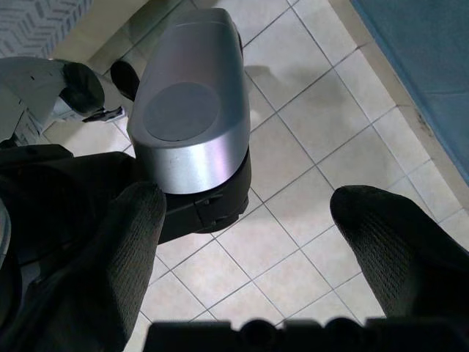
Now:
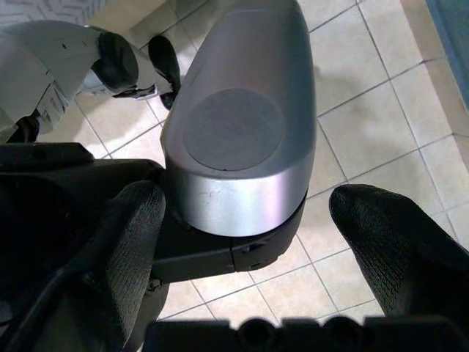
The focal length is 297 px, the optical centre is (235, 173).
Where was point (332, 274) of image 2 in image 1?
[320, 255]
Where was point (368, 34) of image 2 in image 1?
[306, 31]
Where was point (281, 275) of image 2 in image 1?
[273, 266]
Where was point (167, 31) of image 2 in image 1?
[125, 56]
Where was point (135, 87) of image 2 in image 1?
[103, 110]
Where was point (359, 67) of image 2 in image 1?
[304, 61]
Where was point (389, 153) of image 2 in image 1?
[347, 133]
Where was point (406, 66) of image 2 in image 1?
[344, 53]
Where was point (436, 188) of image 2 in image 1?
[394, 156]
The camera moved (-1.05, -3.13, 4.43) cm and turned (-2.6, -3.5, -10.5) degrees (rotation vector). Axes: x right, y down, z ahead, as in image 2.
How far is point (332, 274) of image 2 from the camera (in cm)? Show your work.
Match in image 1: (320, 255)
Lens distortion: small
With the camera's turn undone = (320, 255) rotated by (2.6, 3.5, 10.5) degrees = (323, 258)
Shift in y = 258 - 274 = -16 px
Pixels from centre = 258 - 173 = 85 px
Depth = (focal length × move down - pixels from centre × move ahead) / shift = (297 × (-3.13) - 85 × 4.43) / (-16) = (-929.61 - 376.55) / (-16) = -1306.16 / (-16) = 81.6 cm
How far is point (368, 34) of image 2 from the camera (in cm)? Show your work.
Match in image 1: (306, 31)
Lens distortion: small
With the camera's turn undone = (306, 31) rotated by (2.6, 3.5, 10.5) degrees = (354, 29)
Shift in x = 354 - 368 = -14 px
Pixels from centre = 354 - 235 = 119 px
Depth = (focal length × move right - pixels from centre × move ahead) / shift = (297 × (-1.05) - 119 × 4.43) / (-14) = (-311.85 - 527.17) / (-14) = -839.02 / (-14) = 59.9 cm
